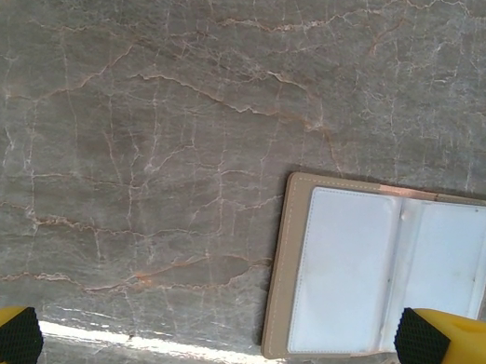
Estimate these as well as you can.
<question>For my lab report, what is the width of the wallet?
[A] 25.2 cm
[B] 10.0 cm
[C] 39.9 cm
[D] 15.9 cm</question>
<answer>B</answer>
